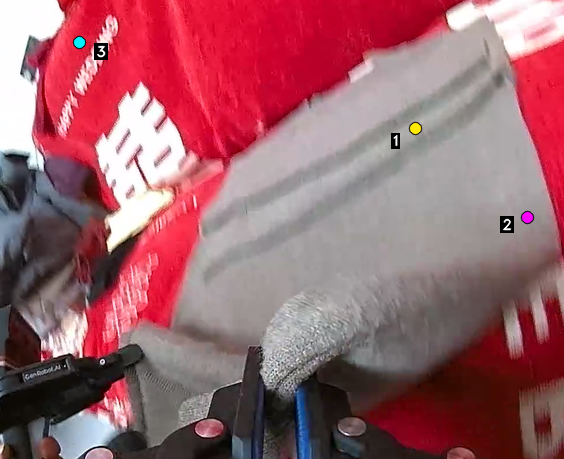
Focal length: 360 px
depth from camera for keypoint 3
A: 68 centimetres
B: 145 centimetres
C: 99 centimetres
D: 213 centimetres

A

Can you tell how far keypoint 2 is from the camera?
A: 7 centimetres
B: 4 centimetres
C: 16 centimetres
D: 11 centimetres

C

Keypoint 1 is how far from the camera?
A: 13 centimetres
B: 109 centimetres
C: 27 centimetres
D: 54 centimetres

C

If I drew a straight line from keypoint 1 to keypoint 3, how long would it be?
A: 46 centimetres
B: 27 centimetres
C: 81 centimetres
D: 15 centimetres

C

